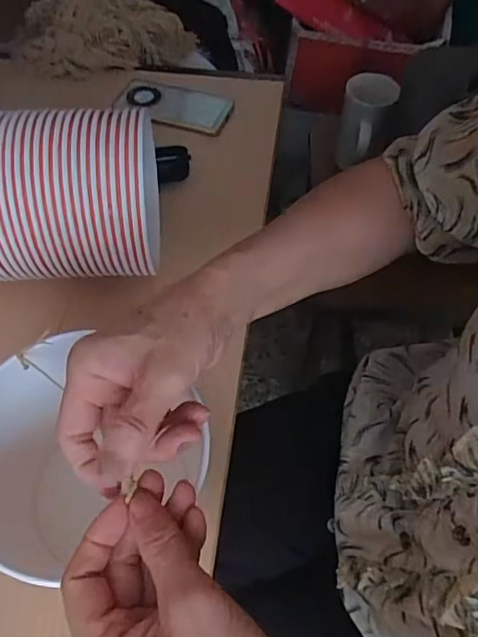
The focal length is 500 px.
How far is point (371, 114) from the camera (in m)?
0.770
